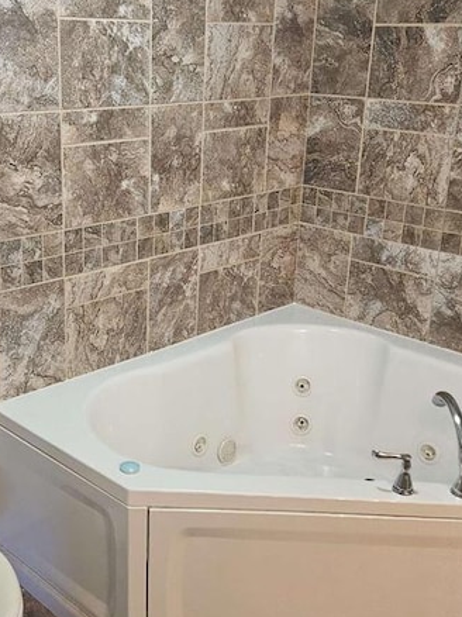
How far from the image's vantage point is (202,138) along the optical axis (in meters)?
2.90

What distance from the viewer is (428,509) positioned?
2.13m

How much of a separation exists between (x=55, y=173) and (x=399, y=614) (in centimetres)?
158

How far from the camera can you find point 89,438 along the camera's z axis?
2360 mm

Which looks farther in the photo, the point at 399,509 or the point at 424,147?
the point at 424,147

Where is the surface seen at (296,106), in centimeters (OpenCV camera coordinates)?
(25, -78, 323)

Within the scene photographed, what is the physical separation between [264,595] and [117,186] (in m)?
1.33

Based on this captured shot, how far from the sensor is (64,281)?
8.47 ft

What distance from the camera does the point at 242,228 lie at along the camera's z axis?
317cm

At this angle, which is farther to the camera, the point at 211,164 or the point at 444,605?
the point at 211,164

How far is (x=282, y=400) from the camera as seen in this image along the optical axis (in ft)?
10.5

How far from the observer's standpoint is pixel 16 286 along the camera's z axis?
246cm

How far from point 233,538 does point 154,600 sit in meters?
0.28

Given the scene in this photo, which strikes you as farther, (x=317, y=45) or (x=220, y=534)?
(x=317, y=45)

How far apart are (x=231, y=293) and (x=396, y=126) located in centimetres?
86

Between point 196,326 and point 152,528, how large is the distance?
3.61ft

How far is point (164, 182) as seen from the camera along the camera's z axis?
2.81m

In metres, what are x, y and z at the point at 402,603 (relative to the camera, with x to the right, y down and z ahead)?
(0.45, 0.78, 2.20)

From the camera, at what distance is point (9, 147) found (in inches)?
91.7

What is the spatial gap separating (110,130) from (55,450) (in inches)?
40.0

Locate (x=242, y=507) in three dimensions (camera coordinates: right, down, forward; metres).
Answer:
(0.03, 0.51, 2.12)
